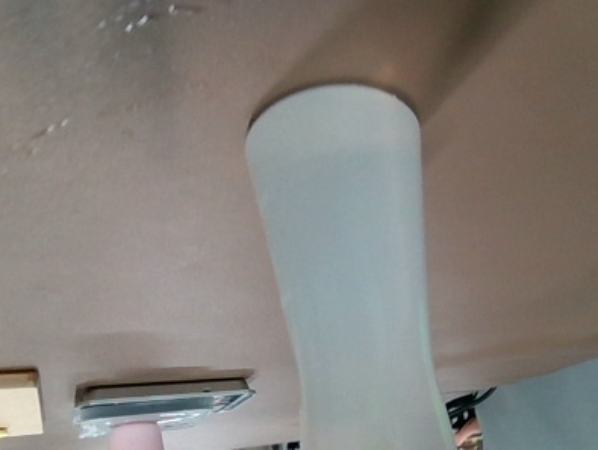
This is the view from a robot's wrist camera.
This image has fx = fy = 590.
Operator: Tell me if the surface at column 212, row 403 is farther away than the surface at column 253, row 82.
Robot: yes
Operator: So how far is the surface at column 338, row 417 from the surface at column 61, row 209? Round it. Use a full sentence.
Robot: Between the surface at column 338, row 417 and the surface at column 61, row 209, the distance is 7 in.
Operator: Find the distance between the surface at column 338, row 417 and the camera. Round it. Use a full sentence.
Robot: From the lens, the surface at column 338, row 417 is about 7 in away.
Operator: How far off is the surface at column 457, row 255 from the surface at column 566, row 197? Round it. Use a full sentence.
Robot: The 3D distance between the surface at column 566, row 197 and the surface at column 457, row 255 comes to 4 in.
Operator: closest to cam between the surface at column 261, row 285 and the surface at column 61, row 209? Use a full sentence.
Robot: Comparing how far the surface at column 261, row 285 and the surface at column 61, row 209 are from the camera, the nearer is the surface at column 61, row 209.
Operator: So how far away from us is the surface at column 566, row 197 in this picture? Round it. Use a full sentence.
Robot: In this image, the depth of the surface at column 566, row 197 is roughly 13 in.
